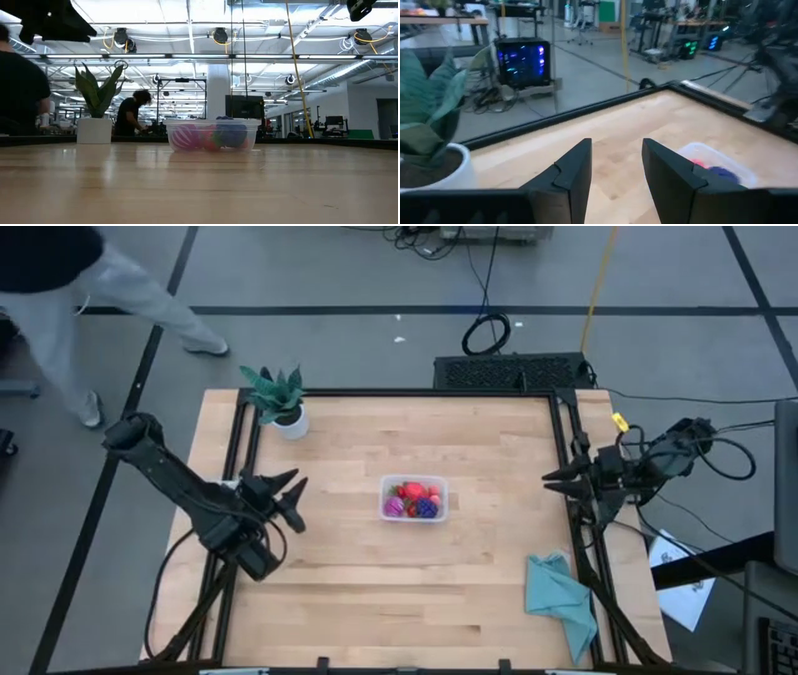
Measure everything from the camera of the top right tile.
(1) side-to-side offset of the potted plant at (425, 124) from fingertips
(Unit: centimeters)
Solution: 19.5 centimetres left.
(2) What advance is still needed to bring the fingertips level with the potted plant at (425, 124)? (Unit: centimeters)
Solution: 9.6 centimetres.
